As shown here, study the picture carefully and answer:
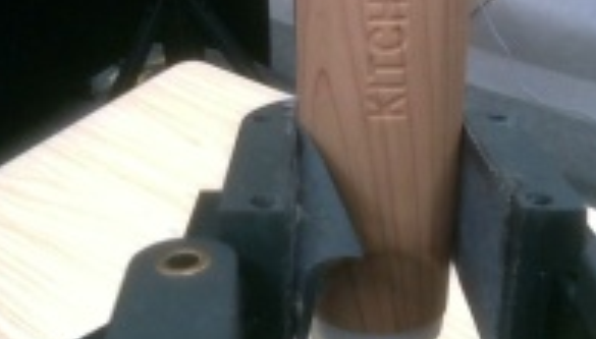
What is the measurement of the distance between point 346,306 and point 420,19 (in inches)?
1.72

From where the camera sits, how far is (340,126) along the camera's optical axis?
92mm

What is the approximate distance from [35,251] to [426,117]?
483 millimetres

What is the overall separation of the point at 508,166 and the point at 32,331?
1.446ft

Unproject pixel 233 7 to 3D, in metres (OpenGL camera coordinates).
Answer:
(-0.164, 0.420, -1.691)

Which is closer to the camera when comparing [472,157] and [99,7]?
[472,157]

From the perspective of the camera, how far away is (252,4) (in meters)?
1.69

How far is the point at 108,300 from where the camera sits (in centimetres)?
47.7

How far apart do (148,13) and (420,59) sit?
5.172ft

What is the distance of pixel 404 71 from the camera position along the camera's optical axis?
0.09 metres

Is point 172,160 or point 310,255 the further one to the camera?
point 172,160

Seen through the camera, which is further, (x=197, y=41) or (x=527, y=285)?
(x=197, y=41)

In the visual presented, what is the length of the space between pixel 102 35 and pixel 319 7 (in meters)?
1.52

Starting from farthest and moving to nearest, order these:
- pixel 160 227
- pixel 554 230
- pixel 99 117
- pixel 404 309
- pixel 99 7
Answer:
pixel 99 7, pixel 99 117, pixel 160 227, pixel 404 309, pixel 554 230

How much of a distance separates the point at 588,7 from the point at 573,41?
227 mm

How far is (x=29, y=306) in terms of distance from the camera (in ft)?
1.56

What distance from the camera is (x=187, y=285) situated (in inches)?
2.65

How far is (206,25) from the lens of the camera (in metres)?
1.62

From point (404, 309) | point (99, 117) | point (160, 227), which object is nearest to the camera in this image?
point (404, 309)

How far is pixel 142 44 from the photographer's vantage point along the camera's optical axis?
62.10 inches

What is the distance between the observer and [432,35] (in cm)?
8.7

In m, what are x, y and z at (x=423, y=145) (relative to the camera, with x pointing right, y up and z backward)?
(0.017, 0.004, -0.092)

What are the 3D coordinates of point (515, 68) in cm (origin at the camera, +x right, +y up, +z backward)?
(60.3, 28.1, -181.1)
